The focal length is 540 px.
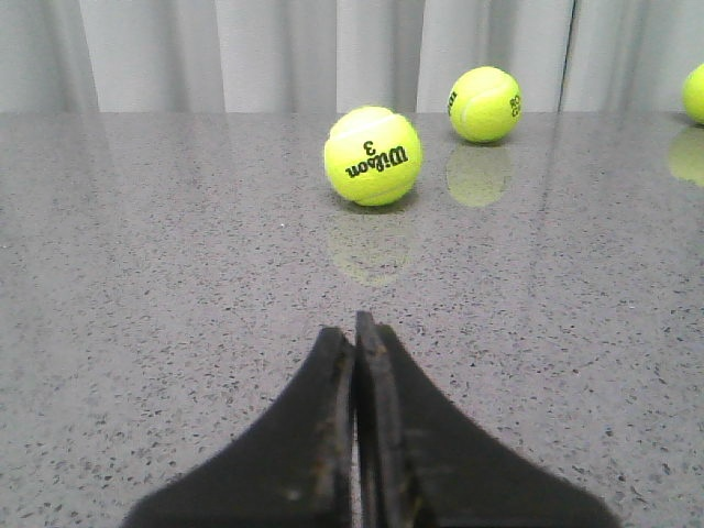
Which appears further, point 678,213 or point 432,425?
point 678,213

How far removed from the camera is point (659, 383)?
0.717ft

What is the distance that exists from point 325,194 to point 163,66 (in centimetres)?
35.7

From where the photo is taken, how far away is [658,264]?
30.5 cm

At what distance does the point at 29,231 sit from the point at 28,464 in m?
0.230

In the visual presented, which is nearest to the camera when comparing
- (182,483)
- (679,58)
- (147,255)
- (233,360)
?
(182,483)

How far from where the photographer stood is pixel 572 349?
240 millimetres

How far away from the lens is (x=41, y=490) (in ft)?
0.599

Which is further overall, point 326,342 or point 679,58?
point 679,58

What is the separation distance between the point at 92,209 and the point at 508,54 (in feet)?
1.550

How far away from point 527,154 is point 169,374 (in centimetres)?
37.8

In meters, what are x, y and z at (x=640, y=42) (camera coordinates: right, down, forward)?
(0.327, -0.224, 0.618)

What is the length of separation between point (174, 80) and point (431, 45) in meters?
0.313

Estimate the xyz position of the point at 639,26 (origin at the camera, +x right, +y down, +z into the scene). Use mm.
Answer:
(320, -237, 607)

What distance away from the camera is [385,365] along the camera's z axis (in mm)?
97

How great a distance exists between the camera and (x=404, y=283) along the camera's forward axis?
0.967 ft

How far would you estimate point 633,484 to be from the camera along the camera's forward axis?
6.97 inches

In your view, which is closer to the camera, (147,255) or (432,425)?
(432,425)

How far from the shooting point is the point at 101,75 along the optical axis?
66.3 cm

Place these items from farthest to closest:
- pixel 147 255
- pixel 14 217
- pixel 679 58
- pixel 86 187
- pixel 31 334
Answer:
pixel 679 58, pixel 86 187, pixel 14 217, pixel 147 255, pixel 31 334

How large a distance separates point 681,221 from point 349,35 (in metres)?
0.392

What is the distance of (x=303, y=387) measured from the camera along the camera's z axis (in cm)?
9.2

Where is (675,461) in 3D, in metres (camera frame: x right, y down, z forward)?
(0.110, 0.075, 0.184)
